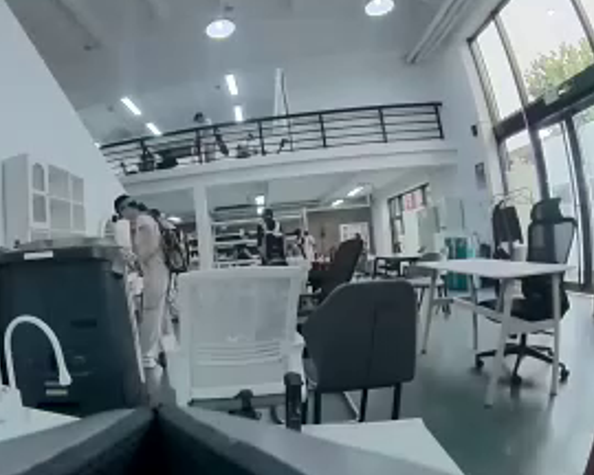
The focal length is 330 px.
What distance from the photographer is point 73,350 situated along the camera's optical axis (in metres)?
1.07

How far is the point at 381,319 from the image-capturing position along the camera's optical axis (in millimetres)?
1203

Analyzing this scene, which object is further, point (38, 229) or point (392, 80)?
point (392, 80)

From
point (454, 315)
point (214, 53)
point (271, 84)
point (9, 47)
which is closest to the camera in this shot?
point (9, 47)

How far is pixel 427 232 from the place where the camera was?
6.85m

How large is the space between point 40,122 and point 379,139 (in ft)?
19.57

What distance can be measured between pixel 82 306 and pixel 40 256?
0.888 ft

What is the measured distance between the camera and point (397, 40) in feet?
21.99

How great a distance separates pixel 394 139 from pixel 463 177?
4.738ft

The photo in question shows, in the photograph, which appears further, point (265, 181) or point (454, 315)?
point (265, 181)

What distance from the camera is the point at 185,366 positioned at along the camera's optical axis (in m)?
1.12

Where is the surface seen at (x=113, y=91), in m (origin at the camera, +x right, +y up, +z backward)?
(-3.348, 2.966, -5.486)

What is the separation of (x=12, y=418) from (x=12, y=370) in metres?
0.19

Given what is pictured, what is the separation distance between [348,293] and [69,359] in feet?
3.61

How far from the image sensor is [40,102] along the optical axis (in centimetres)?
251.6

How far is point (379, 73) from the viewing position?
6.82m

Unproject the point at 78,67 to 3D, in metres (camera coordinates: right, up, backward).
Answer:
(-3.990, 3.517, -5.136)

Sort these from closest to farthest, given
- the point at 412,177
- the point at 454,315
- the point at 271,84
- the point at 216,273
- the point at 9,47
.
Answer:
1. the point at 216,273
2. the point at 9,47
3. the point at 454,315
4. the point at 271,84
5. the point at 412,177

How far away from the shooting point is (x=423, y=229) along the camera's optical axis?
6856mm

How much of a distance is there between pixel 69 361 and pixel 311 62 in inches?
276.80

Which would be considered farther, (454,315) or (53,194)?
(454,315)

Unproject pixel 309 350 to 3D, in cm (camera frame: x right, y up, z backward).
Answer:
(5.8, -41.0, -123.0)

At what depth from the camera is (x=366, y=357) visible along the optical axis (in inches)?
47.87
